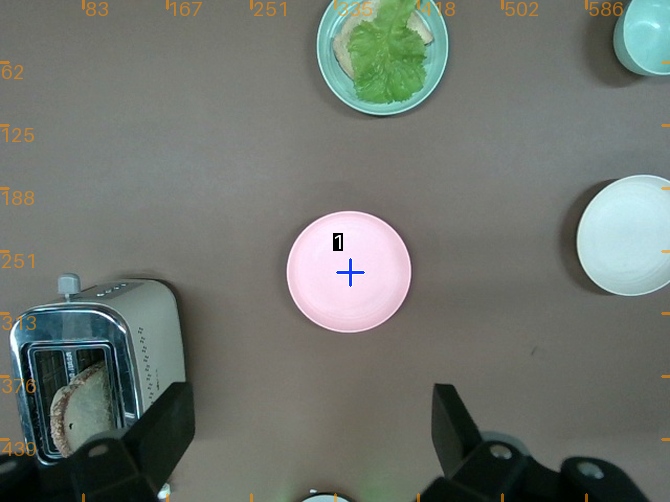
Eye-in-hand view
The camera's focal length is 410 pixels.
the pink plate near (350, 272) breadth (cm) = 20.3
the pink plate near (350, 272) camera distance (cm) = 67.9
